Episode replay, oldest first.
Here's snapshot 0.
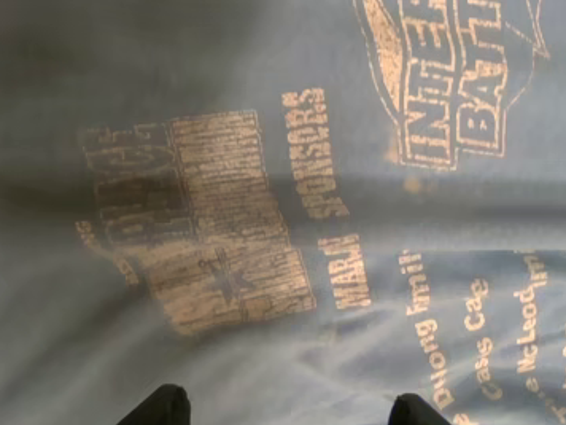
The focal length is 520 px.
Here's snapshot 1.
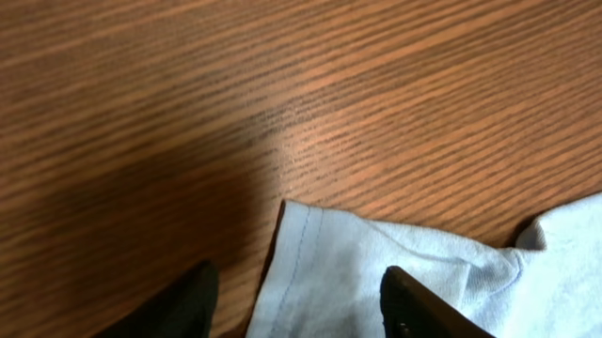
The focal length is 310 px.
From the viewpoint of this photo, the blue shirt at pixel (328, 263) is 4.7 in away.
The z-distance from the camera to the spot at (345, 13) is 4.8 in.
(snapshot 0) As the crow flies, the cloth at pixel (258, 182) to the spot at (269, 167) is 0.2 in.
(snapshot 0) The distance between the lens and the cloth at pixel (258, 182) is 6.4 in.
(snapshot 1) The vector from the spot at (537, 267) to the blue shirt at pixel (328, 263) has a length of 4.0 in.
